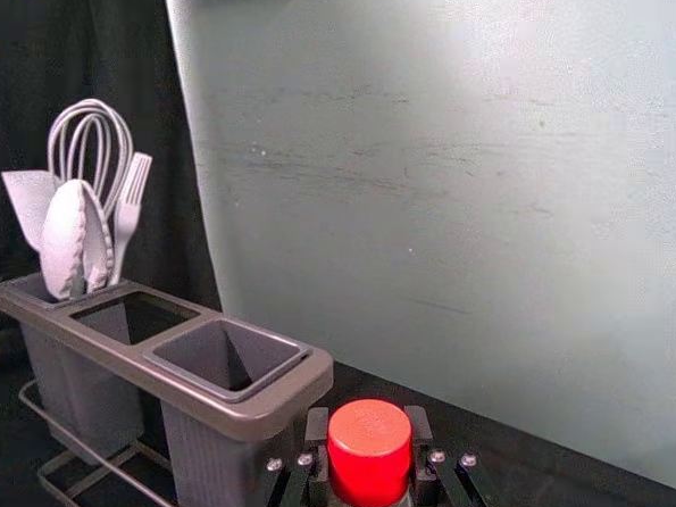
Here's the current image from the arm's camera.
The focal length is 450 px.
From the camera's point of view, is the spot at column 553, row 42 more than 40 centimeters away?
yes
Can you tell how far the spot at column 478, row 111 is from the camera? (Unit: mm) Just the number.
628
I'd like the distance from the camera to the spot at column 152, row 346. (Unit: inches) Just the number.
8.4
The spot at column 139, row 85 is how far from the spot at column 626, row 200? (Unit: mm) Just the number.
832
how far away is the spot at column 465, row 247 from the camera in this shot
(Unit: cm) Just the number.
69.5
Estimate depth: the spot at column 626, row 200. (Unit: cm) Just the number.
55.9
